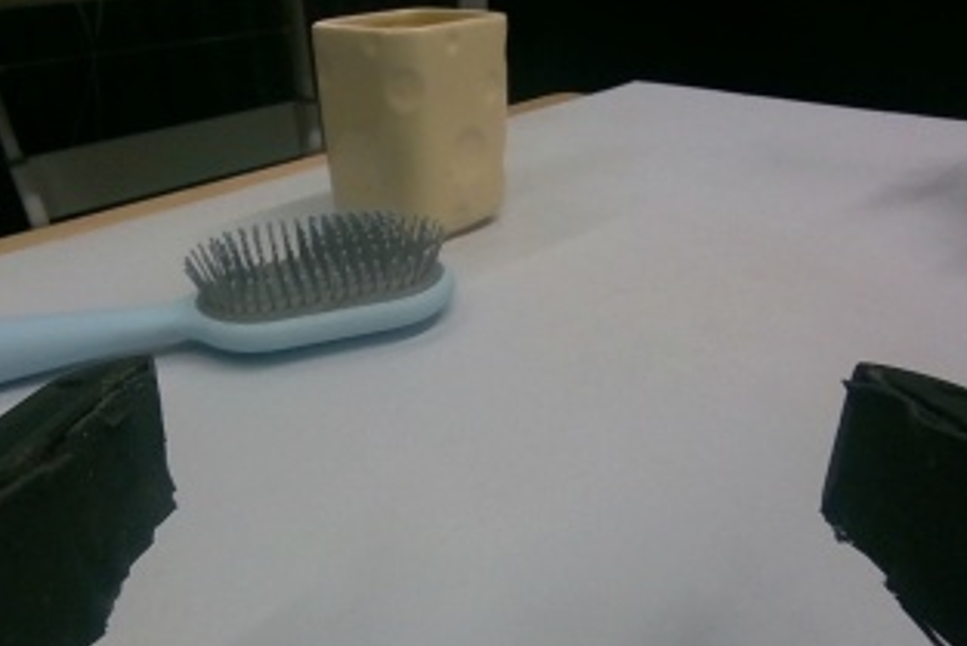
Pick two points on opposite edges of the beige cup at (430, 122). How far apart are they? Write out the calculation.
True span: about 10.0 cm
Opposite edges: (322, 122), (505, 122)
Span in the image = 505 - 322 = 183 px
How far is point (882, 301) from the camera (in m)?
0.30
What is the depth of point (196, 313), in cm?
28.1
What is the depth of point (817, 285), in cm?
31.6
